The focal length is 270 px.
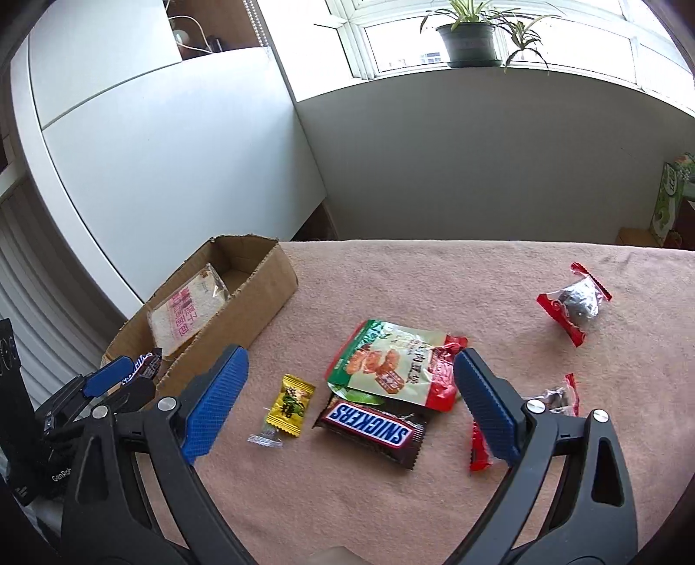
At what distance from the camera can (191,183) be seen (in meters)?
0.408

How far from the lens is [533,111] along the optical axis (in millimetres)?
431

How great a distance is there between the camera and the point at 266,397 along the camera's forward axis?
210mm

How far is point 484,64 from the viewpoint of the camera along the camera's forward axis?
1.350 ft

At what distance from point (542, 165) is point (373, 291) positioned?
60.2 centimetres

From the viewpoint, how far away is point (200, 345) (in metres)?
0.202

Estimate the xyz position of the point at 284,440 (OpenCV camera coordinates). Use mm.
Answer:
(-50, 129, 175)

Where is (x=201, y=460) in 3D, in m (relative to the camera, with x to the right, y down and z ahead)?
(-0.132, 0.166, 0.168)

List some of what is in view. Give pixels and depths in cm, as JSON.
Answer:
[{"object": "green-and-red snack pouch", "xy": [390, 364], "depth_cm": 18.5}, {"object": "wrapped bread slice", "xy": [183, 317], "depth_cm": 24.8}, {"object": "cardboard box", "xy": [260, 295], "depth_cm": 25.9}, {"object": "pink tablecloth", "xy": [477, 282], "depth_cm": 23.8}, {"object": "yellow candy", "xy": [289, 401], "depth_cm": 19.0}]

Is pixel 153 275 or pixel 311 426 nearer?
pixel 311 426

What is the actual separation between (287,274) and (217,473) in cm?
21.8

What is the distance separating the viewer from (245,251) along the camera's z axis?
0.337 m

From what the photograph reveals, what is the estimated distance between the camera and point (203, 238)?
445 millimetres

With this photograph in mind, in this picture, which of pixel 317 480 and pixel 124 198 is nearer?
pixel 317 480

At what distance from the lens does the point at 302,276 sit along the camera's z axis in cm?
32.6

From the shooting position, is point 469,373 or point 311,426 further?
point 311,426

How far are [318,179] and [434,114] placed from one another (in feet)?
1.299

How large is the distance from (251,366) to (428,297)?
18.5 centimetres
